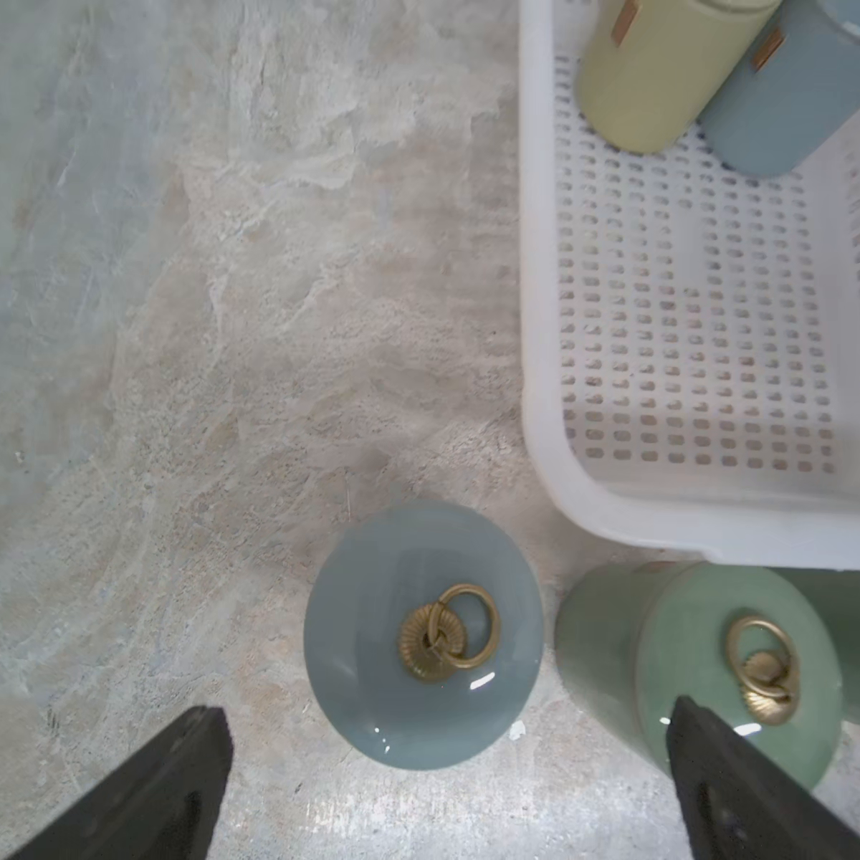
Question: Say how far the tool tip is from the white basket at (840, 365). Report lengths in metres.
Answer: The distance separating the white basket at (840, 365) from the fingertips is 0.319 m.

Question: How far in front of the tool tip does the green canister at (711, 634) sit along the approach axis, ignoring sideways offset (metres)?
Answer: Along where the gripper points, the separation between its tips and the green canister at (711, 634) is 0.056 m.

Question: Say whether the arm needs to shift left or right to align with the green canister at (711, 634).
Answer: Relative to my fingers, the green canister at (711, 634) is on my right.

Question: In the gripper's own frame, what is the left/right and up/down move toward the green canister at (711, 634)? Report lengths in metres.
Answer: Aligning the claw with the green canister at (711, 634) in gripper coordinates takes 0.087 m to the right and 0.038 m down.

